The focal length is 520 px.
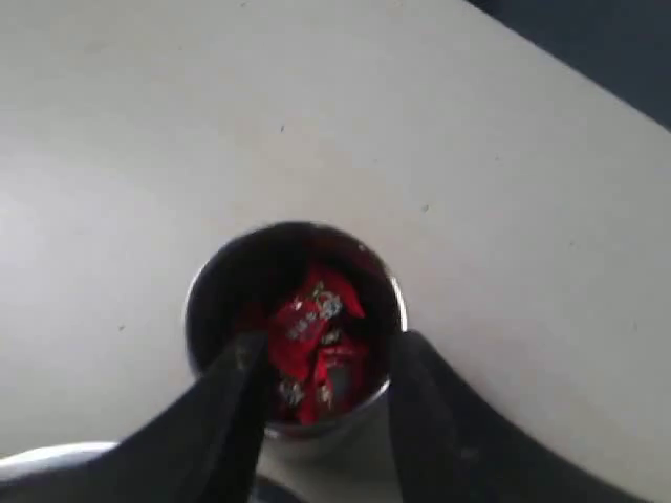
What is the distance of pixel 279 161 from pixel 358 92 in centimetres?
6.3

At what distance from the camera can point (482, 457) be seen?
6.9 centimetres

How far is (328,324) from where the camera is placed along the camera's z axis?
172mm

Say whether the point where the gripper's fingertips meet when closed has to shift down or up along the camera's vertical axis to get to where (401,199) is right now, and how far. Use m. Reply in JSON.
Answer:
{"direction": "up", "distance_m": 0.047}

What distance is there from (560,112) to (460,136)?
0.196 feet

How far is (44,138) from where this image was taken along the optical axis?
26.3 centimetres

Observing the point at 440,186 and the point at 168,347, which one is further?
the point at 440,186

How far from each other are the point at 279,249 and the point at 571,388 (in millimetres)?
141

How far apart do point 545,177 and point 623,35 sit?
1.262 feet

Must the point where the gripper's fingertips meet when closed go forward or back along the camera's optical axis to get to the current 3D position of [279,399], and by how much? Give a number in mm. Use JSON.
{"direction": "forward", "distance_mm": 44}

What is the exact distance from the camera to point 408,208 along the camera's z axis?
255 millimetres

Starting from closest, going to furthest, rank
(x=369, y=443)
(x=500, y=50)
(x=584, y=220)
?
(x=369, y=443) < (x=584, y=220) < (x=500, y=50)

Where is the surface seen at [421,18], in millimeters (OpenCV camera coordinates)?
(54, -130, 318)

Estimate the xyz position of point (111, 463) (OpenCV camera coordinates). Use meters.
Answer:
(-0.028, 0.029, 0.066)

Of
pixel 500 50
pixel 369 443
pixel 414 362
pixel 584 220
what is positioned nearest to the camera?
pixel 414 362

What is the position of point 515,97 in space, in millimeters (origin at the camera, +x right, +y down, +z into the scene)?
(101, -74, 291)

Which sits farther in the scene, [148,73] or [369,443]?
[148,73]

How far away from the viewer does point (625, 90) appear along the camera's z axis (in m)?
0.584

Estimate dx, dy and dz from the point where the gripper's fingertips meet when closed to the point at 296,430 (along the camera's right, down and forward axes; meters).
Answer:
(-0.009, 0.020, 0.014)

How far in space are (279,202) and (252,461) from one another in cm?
16.4

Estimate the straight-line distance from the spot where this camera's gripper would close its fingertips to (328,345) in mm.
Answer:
50

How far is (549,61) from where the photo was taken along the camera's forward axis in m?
0.305

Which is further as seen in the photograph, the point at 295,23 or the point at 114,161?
the point at 295,23

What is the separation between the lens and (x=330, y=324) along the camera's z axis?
0.565 feet

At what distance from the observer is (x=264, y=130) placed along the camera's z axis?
0.896 feet

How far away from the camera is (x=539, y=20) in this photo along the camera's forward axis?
612 mm

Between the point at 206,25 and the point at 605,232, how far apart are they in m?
0.246
